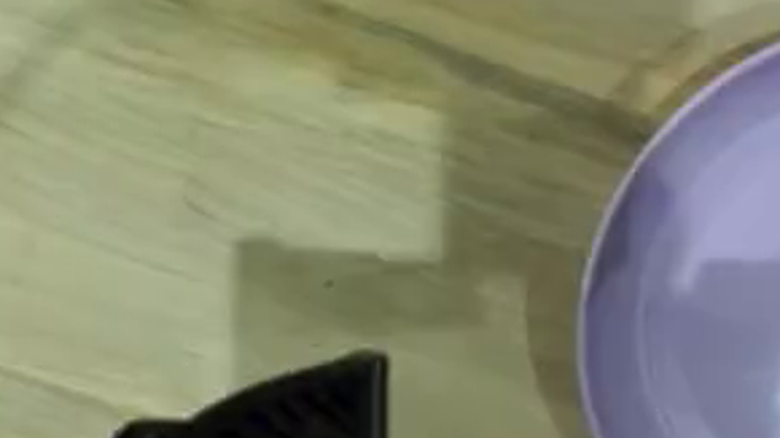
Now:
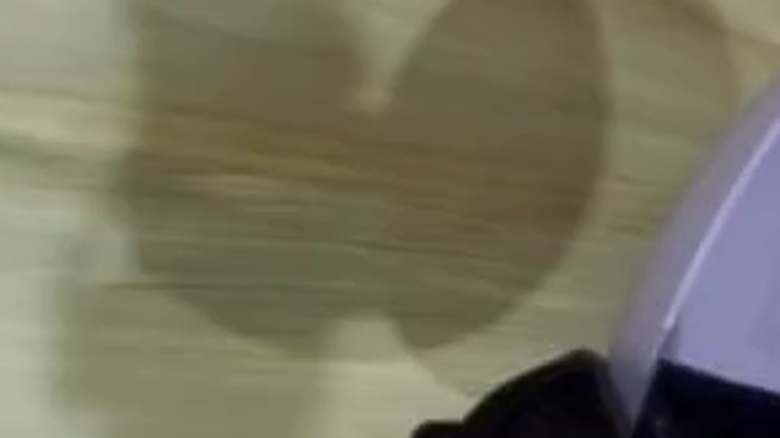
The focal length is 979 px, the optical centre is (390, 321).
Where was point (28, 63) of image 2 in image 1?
[676, 39]
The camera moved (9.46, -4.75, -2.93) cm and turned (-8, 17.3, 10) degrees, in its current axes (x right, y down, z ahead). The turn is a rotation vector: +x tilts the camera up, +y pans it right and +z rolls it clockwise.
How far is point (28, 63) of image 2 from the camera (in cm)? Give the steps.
Same point in image 1: (676, 39)
Lens distortion: small
Corrected for the turn = (676, 39) rotated by (8, -17.3, -10) degrees = (315, -125)
Disparity in x = 315 - 28 = 287 px
Pixels from centre = 315 - 390 = -75 px
Depth = (focal length * move right - pixels from centre * move ahead) / disparity = (979 * 9.46 - (-75) * (-2.93)) / 287 = (9261.34 - 219.75) / 287 = 9041.59 / 287 = 31.5 cm
